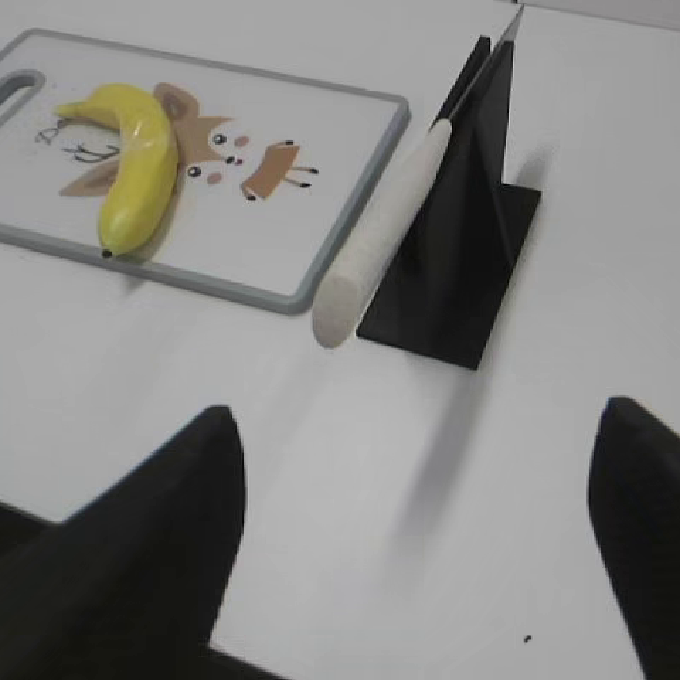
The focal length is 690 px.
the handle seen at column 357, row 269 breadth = 1.9 centimeters.
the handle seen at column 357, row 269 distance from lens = 27.1 centimeters.
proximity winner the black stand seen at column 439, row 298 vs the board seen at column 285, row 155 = The black stand.
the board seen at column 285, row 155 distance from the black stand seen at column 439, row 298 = 19.5 centimeters.
